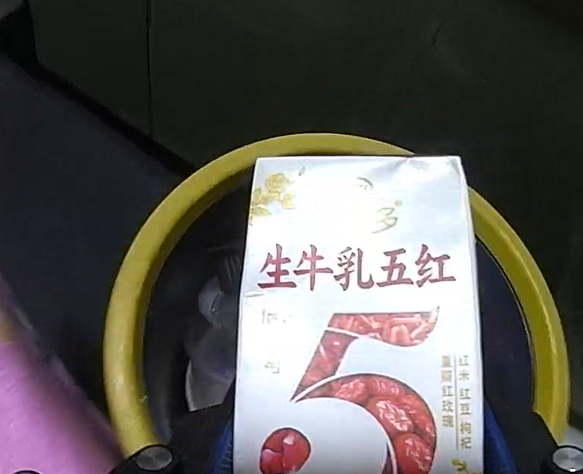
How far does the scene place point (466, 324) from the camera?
0.088 m

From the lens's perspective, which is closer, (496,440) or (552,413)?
(496,440)

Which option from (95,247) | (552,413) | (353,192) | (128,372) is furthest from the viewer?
(95,247)

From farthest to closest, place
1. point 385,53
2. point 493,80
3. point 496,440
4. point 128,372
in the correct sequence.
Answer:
1. point 385,53
2. point 493,80
3. point 128,372
4. point 496,440

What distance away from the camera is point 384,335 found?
9.0cm

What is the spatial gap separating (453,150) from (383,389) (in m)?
0.493

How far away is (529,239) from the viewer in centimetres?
55.8

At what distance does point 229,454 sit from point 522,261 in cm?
20.9

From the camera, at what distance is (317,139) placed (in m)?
0.242

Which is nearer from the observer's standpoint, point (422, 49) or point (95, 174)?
point (422, 49)

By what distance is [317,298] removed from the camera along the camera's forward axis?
0.313 ft

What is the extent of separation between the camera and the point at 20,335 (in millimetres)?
151

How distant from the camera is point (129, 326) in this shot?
0.177 m

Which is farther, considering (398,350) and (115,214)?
(115,214)

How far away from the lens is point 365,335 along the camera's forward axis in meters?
0.091

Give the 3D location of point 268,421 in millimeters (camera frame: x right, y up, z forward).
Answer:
(-5, -37, 88)

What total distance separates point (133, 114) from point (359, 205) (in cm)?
88.8

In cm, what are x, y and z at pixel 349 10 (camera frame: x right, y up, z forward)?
(5.6, 24.9, 46.4)

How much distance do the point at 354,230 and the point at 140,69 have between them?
0.779 metres

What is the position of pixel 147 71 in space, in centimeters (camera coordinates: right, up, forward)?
(-25.8, 28.7, 75.1)

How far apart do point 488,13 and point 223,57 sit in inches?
14.94

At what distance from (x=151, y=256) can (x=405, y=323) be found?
0.133 metres

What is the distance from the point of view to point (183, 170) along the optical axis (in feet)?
3.088
